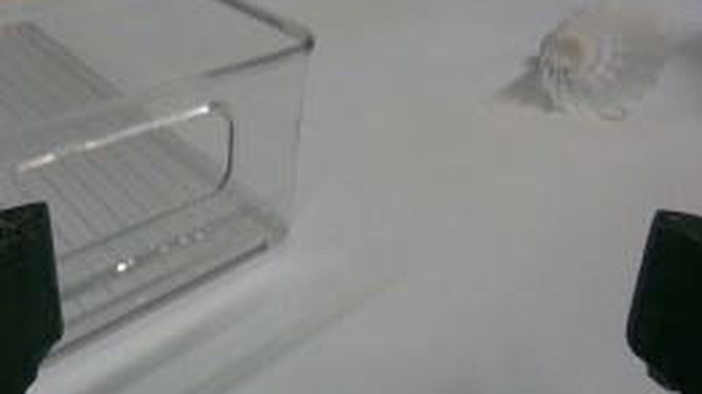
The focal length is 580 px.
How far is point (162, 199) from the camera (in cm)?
23.2
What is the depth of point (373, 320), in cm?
19.4
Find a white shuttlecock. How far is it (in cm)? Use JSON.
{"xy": [604, 52], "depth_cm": 32.2}
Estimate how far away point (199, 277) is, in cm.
19.9
